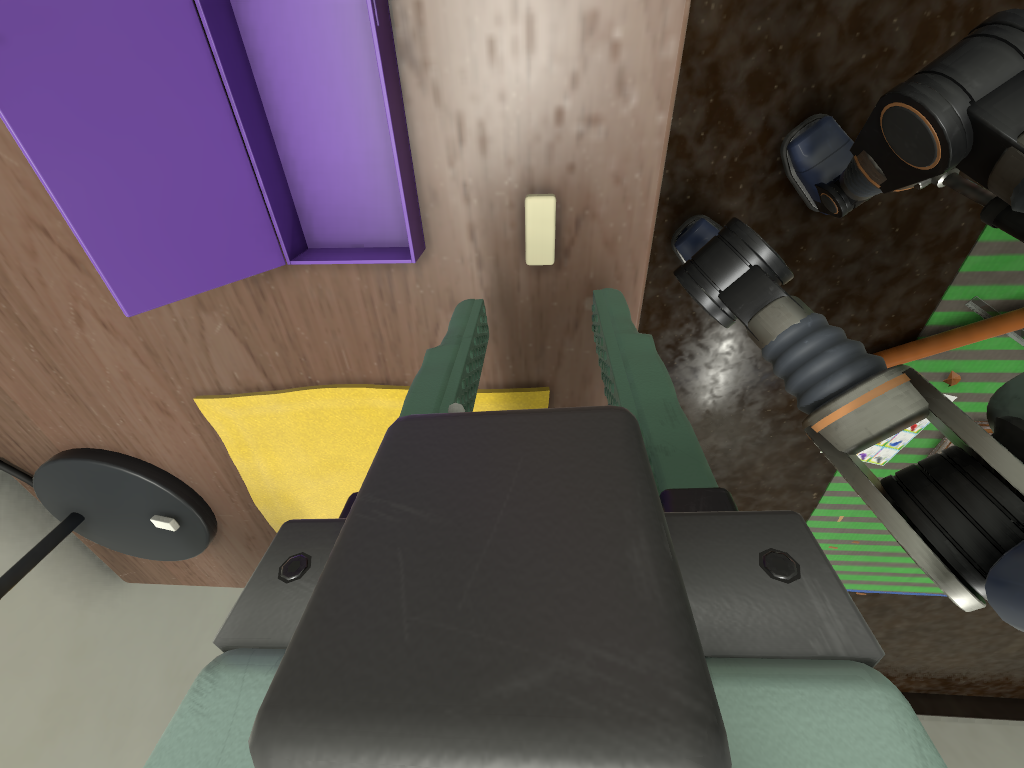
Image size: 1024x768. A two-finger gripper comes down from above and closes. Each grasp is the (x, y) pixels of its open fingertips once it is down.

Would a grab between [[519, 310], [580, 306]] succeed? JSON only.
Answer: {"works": false, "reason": "misses"}

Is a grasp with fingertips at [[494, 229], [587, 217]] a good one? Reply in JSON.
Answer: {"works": true}

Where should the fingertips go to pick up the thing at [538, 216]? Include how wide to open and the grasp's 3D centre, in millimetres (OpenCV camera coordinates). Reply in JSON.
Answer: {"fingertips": [[506, 228], [573, 227]], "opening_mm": 36, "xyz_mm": [15, -84, 225]}

